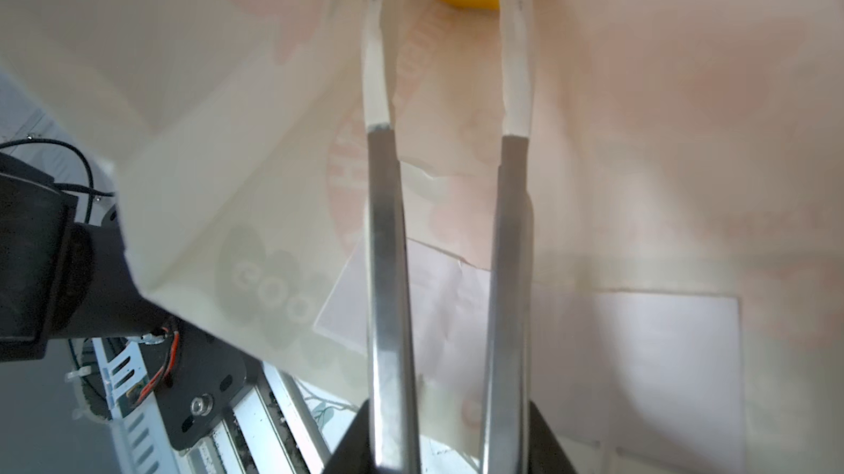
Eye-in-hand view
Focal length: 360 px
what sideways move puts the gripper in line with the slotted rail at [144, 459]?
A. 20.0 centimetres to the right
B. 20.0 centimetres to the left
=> B
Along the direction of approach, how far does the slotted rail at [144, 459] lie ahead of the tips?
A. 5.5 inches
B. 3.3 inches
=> B
